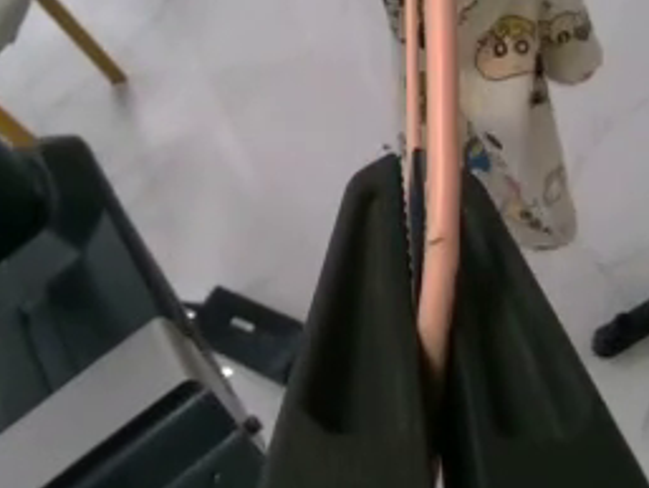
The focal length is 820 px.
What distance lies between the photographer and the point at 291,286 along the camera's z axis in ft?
4.589

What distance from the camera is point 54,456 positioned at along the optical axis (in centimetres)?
46.3

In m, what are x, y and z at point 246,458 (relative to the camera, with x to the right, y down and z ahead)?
(-0.043, 0.118, 0.457)

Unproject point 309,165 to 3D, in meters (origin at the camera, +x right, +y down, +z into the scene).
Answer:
(-0.029, -0.150, 1.554)

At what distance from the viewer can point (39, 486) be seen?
0.455 meters

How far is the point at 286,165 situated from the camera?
1.570m

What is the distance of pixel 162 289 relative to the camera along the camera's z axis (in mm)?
511

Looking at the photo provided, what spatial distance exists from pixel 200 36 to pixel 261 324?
0.851 metres

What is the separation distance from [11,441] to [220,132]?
123.9 cm

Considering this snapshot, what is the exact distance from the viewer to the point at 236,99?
67.63 inches

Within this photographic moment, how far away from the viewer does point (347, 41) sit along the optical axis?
68.27 inches

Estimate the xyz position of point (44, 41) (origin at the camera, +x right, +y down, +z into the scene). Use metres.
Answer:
(-0.705, -0.509, 2.046)

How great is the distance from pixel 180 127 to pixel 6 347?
1.239 metres

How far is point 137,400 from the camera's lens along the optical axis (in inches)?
18.12

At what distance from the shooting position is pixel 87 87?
1880 mm

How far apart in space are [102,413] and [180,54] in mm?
1504
